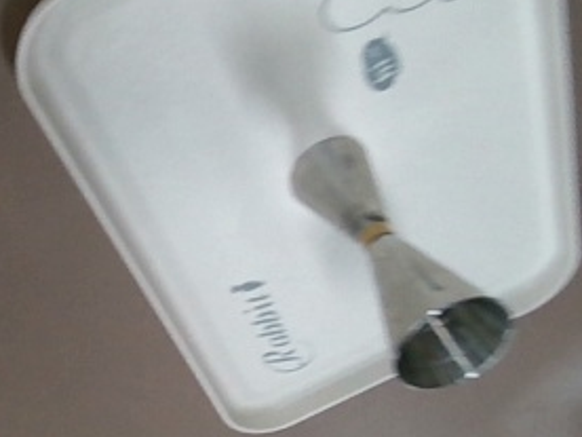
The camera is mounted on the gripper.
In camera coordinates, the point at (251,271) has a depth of 42.0 centimeters.
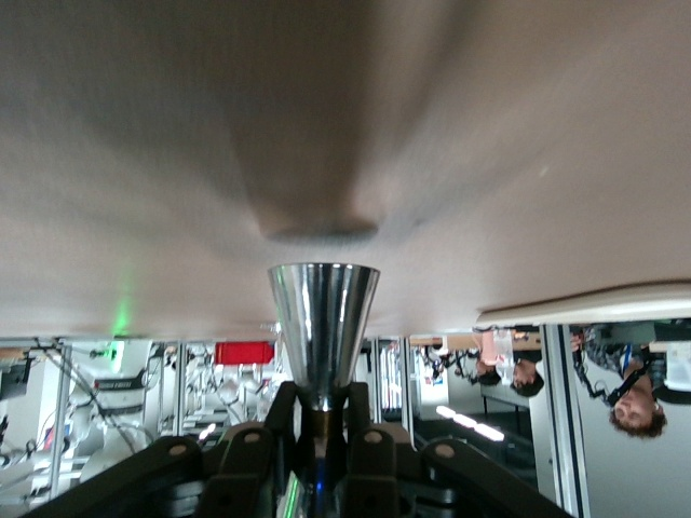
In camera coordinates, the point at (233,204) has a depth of 11.4 centimeters.
